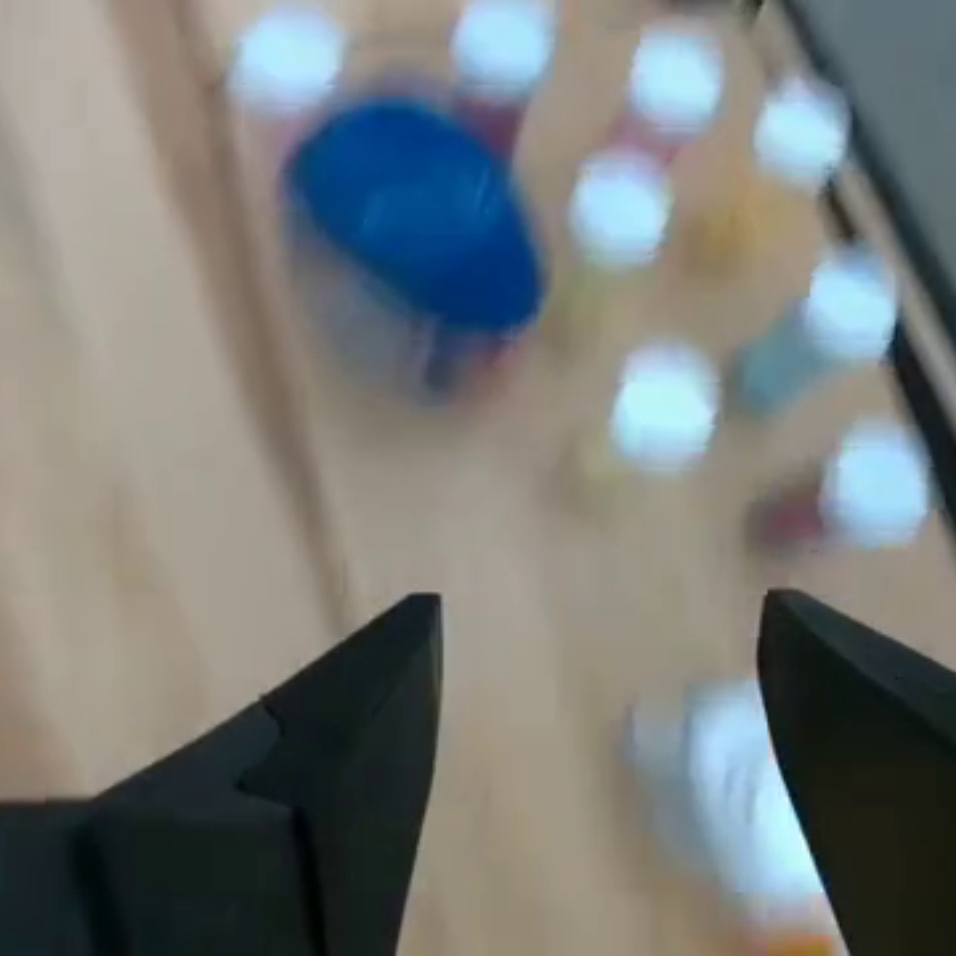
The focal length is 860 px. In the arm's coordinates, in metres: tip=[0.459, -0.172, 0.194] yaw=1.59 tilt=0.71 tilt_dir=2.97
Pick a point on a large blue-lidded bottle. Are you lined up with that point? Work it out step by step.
Large blue-lidded bottle: at (410, 224)
Going straight down, the gripper lands at: (481, 716)
Gap right in the image ≈ -0.028 m
Gap up in the image ≈ 0.094 m
Image right, in the arm's axes = (cos(yaw), sin(yaw)) = (cos(1.59), sin(1.59)) = (-0.019, 1.000)
Image up, in the arm's axes = (-sin(yaw), cos(yaw)) = (-1.000, -0.019)
Move = gap right × image right + gap up × image up = -0.028 × (-0.019, 1.000) + 0.094 × (-1.000, -0.019) = (-0.093, -0.030) m
Target = tip + move = (0.459, -0.172) + (-0.093, -0.030) = (0.366, -0.202) m
Distance to move = √((-0.093)² + (-0.030)²) = 0.098 m
Lined up (within 0.02 m)? 0.098 ≥ 0.02, so no
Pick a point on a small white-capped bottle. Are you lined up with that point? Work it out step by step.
Small white-capped bottle: at (497, 83)
Going straight down, the gripper lands at: (481, 716)
Gap right in the image ≈ -0.008 m
Gap up in the image ≈ 0.158 m
Image right, in the arm's axes = (cos(yaw), sin(yaw)) = (cos(1.59), sin(1.59)) = (-0.019, 1.000)
Image up, in the arm's axes = (-sin(yaw), cos(yaw)) = (-1.000, -0.019)
Move = gap right × image right + gap up × image up = -0.008 × (-0.019, 1.000) + 0.158 × (-1.000, -0.019) = (-0.158, -0.011) m
Target = tip + move = (0.459, -0.172) + (-0.158, -0.011) = (0.301, -0.183) m
Distance to move = √((-0.158)² + (-0.011)²) = 0.158 m
Lined up (within 0.02 m)? 0.158 ≥ 0.02, so no
